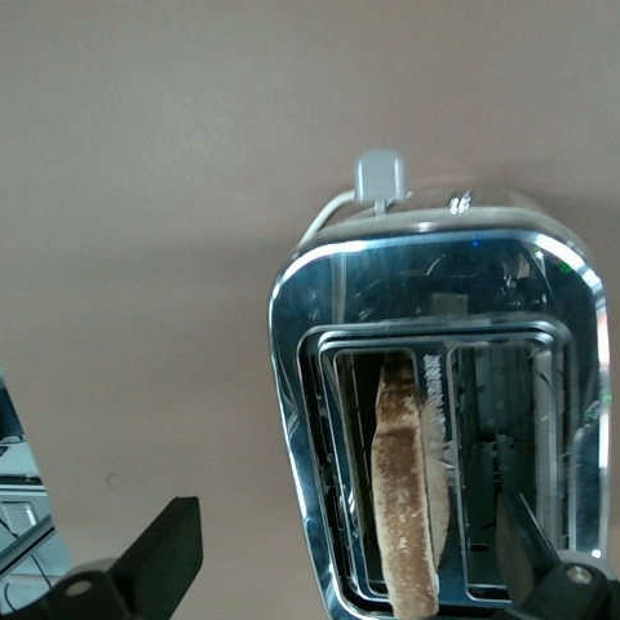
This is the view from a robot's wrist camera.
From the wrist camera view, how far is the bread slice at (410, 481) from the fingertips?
4 cm
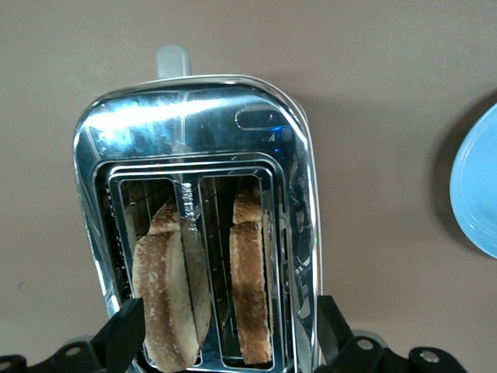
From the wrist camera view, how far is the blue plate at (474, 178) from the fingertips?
30 cm
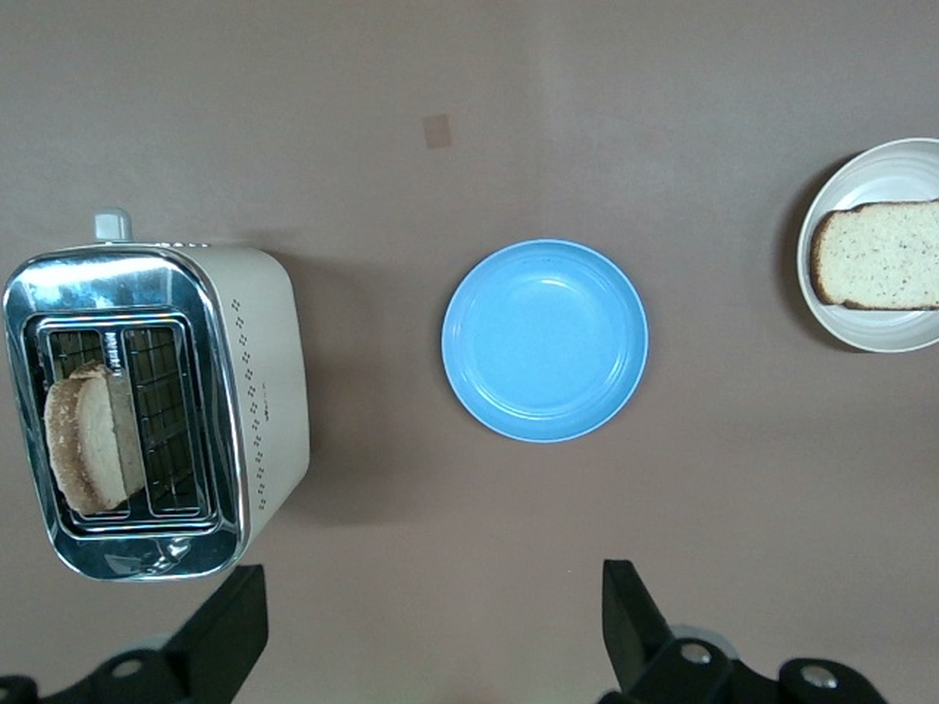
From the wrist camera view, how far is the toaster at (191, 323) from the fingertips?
30 cm
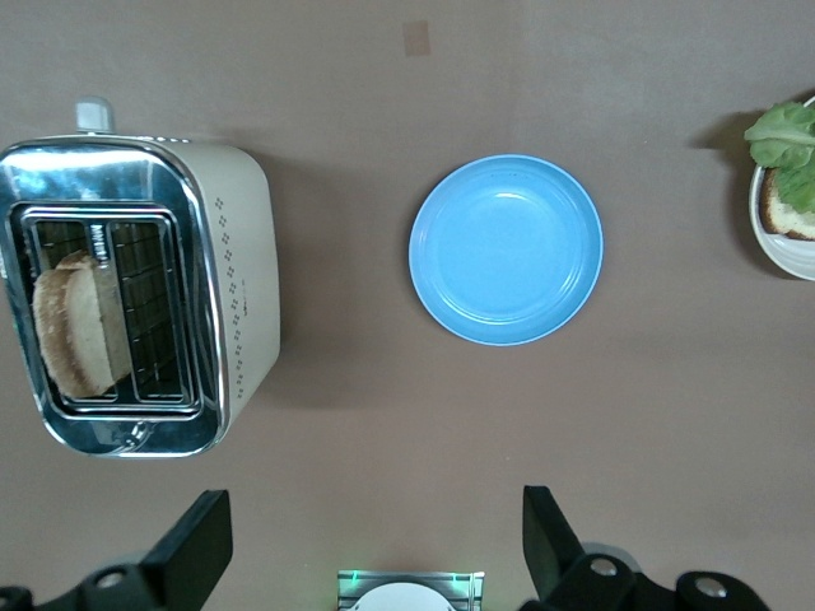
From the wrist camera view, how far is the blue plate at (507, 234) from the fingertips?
40 cm
